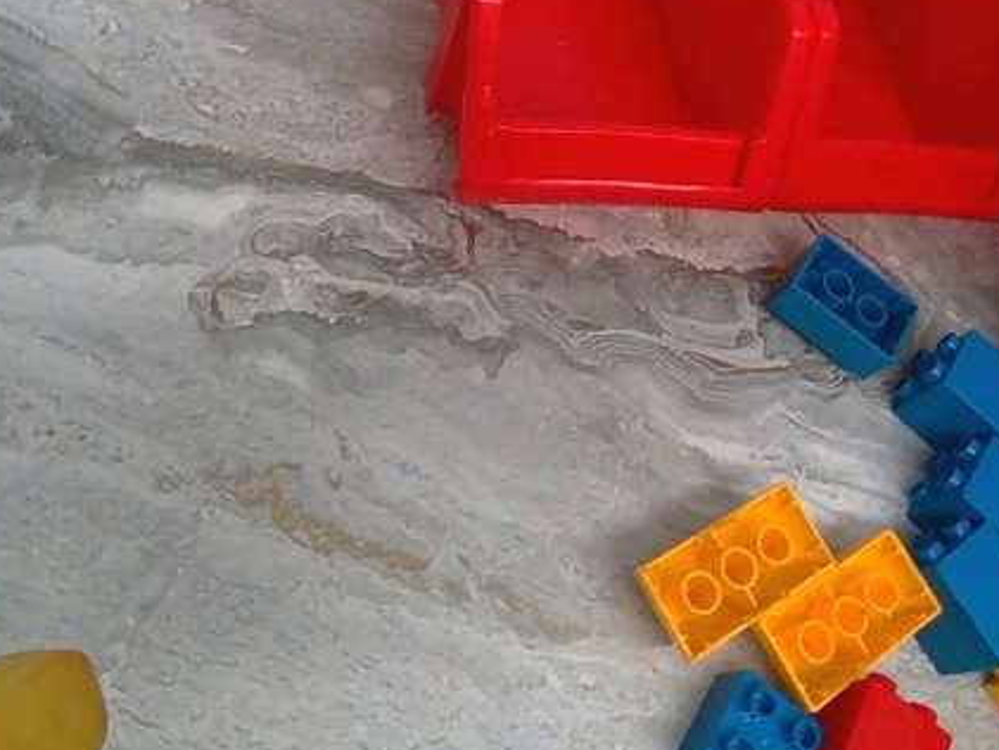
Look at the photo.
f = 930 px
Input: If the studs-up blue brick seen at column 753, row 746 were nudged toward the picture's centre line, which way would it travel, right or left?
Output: left
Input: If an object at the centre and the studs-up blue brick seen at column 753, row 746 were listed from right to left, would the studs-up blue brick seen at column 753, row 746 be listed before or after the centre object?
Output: before
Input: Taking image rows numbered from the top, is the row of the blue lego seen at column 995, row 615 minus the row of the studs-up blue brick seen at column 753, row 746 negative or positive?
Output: negative
